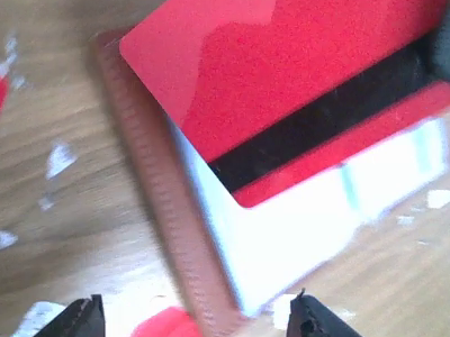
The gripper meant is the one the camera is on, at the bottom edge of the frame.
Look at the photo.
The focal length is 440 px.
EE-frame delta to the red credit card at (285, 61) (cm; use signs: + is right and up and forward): 1.9, 5.1, 2.5
